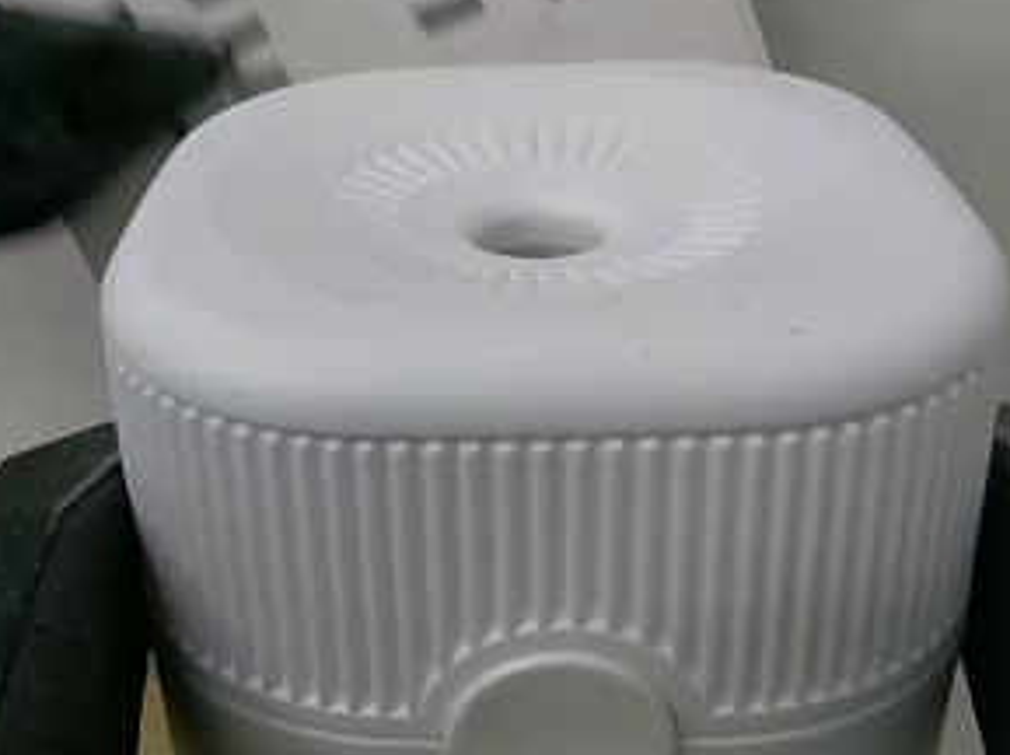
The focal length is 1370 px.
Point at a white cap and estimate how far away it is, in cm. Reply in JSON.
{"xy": [553, 396], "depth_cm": 7.0}
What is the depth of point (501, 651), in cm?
7.4
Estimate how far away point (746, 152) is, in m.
0.100
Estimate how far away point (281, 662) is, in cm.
7.9
